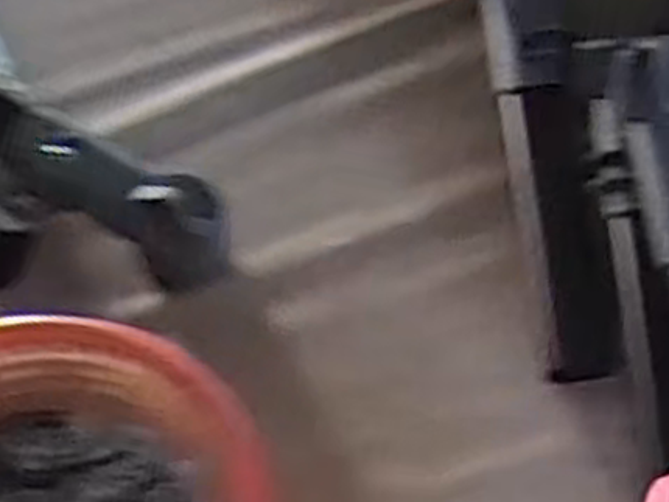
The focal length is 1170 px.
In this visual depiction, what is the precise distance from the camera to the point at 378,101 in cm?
93.6

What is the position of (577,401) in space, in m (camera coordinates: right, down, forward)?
(0.160, 0.100, 0.758)

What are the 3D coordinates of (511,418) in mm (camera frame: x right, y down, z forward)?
(117, 111, 765)

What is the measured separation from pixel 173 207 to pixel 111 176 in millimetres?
51

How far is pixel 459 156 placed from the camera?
2.914 feet

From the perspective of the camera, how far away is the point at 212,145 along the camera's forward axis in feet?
3.129

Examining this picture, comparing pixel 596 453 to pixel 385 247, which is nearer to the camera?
pixel 596 453

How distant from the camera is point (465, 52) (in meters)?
0.913

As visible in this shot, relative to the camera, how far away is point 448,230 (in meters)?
0.866

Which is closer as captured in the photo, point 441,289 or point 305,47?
point 441,289

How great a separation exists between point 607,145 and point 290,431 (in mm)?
302

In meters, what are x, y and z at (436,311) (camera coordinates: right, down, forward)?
(0.073, 0.043, 0.830)

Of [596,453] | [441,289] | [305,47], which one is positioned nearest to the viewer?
[596,453]

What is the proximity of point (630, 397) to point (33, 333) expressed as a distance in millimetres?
379

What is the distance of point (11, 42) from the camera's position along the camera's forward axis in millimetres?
1018

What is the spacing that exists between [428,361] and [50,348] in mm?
244

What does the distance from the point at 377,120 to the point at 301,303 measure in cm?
17.5

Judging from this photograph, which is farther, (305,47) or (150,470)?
(305,47)

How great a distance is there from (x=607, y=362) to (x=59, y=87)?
517mm

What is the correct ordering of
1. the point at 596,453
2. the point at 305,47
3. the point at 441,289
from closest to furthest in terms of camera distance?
the point at 596,453
the point at 441,289
the point at 305,47

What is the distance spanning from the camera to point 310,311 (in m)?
0.832

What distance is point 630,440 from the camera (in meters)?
0.733

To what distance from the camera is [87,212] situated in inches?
33.16
